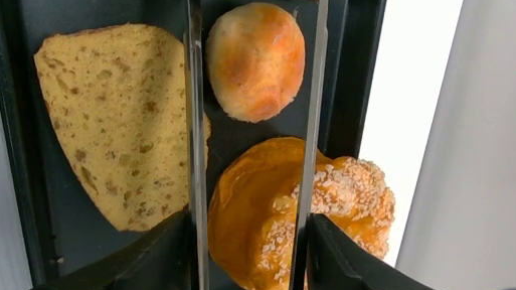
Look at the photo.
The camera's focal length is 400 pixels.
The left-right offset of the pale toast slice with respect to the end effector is 68 mm to the left.
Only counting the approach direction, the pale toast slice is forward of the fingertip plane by 60 mm.
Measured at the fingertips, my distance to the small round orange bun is 102 mm.
